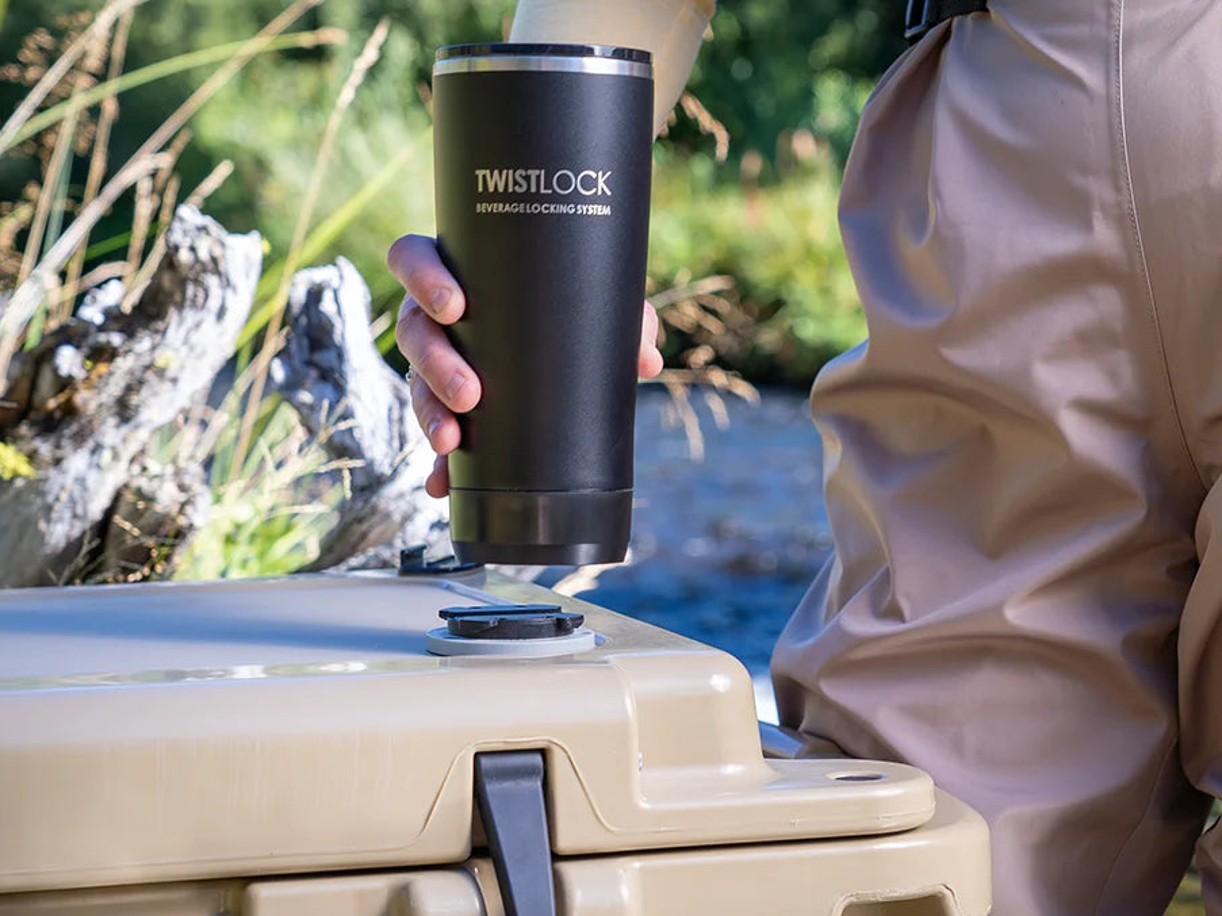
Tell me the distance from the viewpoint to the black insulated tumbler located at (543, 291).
It's 112.5 centimetres away.
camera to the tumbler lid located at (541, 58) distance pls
About 110.1 centimetres from the camera.
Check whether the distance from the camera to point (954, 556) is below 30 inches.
Nope.
